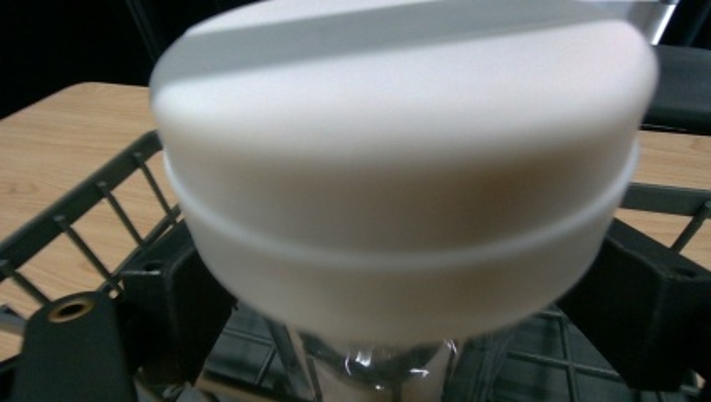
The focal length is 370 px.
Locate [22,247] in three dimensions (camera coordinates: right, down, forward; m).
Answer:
(-0.105, 0.015, 0.114)

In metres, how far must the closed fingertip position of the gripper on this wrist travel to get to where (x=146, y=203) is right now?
0.245

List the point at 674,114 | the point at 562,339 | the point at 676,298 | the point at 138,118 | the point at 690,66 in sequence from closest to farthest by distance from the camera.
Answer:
1. the point at 676,298
2. the point at 562,339
3. the point at 138,118
4. the point at 674,114
5. the point at 690,66

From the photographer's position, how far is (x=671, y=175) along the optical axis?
27.4 centimetres

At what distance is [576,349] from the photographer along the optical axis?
17.4 centimetres

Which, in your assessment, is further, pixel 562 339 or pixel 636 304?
pixel 562 339

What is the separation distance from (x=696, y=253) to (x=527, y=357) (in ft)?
0.463

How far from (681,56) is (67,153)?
114.4 cm

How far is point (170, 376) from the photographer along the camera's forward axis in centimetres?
6.7

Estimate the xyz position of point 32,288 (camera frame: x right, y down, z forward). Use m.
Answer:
(-0.104, 0.029, 0.117)

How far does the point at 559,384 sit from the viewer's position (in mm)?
162

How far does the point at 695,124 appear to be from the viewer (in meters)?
0.641

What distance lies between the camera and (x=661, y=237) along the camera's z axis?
0.231 metres

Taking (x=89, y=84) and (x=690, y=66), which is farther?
(x=690, y=66)

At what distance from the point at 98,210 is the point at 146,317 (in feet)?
0.897

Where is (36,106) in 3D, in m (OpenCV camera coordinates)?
(-0.385, -0.114, 0.437)

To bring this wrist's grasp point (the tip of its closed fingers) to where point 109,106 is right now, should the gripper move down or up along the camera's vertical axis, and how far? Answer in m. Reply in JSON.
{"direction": "up", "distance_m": 0.118}

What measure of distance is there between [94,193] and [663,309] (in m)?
0.169

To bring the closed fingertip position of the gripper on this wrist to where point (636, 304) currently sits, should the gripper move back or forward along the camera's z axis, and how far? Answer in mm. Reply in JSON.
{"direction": "back", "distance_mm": 48}

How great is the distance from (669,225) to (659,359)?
0.233m

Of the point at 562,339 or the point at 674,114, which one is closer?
the point at 562,339

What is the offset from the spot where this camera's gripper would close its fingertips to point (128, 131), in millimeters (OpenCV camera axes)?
(-245, -79, 265)

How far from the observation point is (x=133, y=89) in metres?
0.458

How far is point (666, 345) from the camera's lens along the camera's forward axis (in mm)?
63

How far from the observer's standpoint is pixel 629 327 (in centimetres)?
6.6

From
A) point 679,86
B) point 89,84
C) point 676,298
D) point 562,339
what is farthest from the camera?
point 679,86

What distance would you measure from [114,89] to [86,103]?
39 mm
